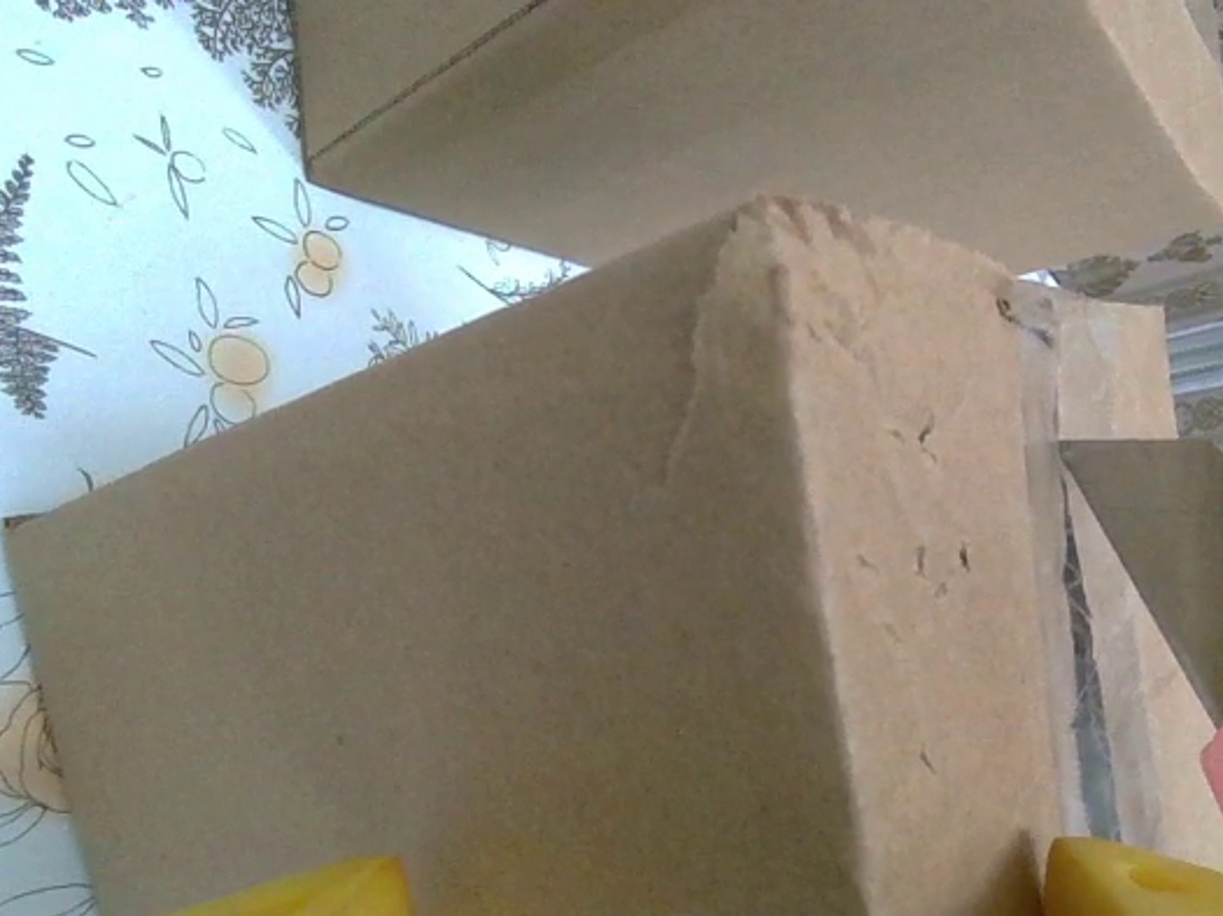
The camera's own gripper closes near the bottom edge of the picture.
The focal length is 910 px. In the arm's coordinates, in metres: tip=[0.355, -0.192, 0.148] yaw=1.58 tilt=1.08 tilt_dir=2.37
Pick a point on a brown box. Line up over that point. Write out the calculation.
Brown box: pixel (637, 607)
Going straight down, the gripper lands at: (717, 893)
Error right in the image ≈ -0.025 m
Error up in the image ≈ 0.025 m
Image right, in the arm's axes = (cos(yaw), sin(yaw)) = (cos(1.58), sin(1.58)) = (-0.009, 1.000)
Image up, in the arm's axes = (-sin(yaw), cos(yaw)) = (-1.000, -0.009)
Move = error right × image right + error up × image up = -0.025 × (-0.009, 1.000) + 0.025 × (-1.000, -0.009) = (-0.025, -0.025) m
New position = tip + move = (0.355, -0.192) + (-0.025, -0.025) = (0.330, -0.217) m
Length of the move = √((-0.025)² + (-0.025)²) = 0.035 m
Lined up before the move (within 0.02 m)? 0.035 ≥ 0.02, so no
